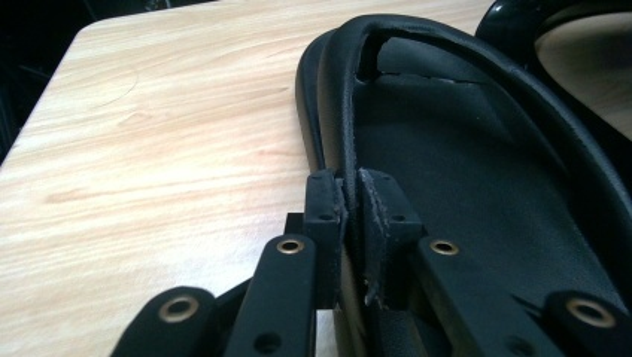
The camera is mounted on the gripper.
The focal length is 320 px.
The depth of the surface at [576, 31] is 24.2 centimetres.
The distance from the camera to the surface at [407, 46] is 18.9 centimetres.
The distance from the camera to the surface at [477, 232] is 13.2 centimetres.
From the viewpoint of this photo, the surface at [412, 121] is 18.0 centimetres away.
